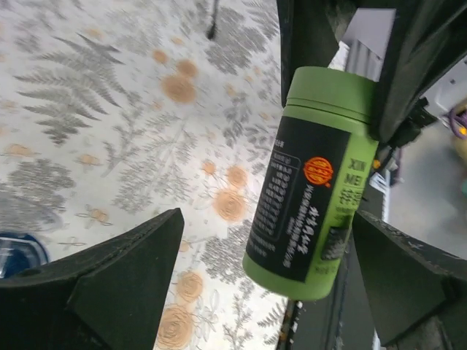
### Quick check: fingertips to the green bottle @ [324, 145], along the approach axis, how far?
The green bottle @ [324, 145]: 17 mm.

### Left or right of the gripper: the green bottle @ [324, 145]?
Right!

